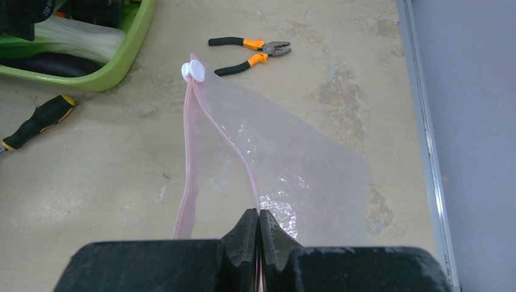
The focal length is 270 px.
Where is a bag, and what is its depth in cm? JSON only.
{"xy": [266, 163], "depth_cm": 41.5}
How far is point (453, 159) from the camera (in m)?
0.477
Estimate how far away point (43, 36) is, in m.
0.332
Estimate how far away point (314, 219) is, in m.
0.407
